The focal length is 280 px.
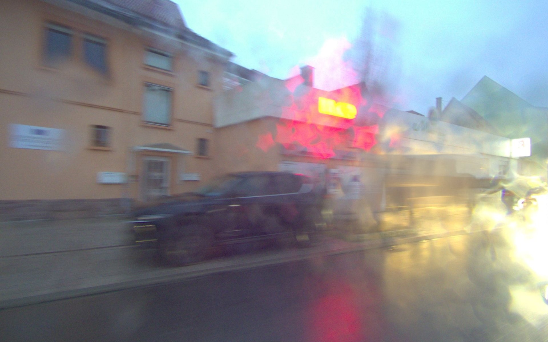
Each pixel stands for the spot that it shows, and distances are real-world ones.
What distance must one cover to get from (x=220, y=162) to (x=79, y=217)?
5686 mm

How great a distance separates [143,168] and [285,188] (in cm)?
746

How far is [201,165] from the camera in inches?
505

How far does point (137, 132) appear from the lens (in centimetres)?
1099

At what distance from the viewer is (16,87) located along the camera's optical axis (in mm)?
8645

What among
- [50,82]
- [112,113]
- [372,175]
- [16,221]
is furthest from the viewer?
[372,175]

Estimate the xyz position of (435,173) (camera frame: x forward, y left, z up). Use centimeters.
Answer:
(1821, -1031, -6)

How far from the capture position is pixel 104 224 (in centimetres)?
1019

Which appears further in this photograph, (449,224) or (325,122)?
(325,122)

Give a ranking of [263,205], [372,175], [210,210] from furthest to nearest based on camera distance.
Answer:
[372,175] → [263,205] → [210,210]

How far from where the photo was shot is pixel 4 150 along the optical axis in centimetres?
852

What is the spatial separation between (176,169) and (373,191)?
9251 millimetres

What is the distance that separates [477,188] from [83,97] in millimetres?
15655

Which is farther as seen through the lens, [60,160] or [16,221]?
[60,160]

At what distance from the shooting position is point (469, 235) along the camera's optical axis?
1199 centimetres

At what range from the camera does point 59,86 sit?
9358mm

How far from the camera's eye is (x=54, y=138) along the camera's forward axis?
9297mm

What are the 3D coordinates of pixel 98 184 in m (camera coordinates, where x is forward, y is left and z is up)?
(10.14, 6.41, -0.40)

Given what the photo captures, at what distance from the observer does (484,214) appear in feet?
38.3

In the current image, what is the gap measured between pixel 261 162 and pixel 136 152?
16.1ft

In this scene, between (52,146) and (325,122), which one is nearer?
(52,146)

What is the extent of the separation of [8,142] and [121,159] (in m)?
3.12

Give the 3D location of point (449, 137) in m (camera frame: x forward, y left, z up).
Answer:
(17.51, -10.83, 2.13)
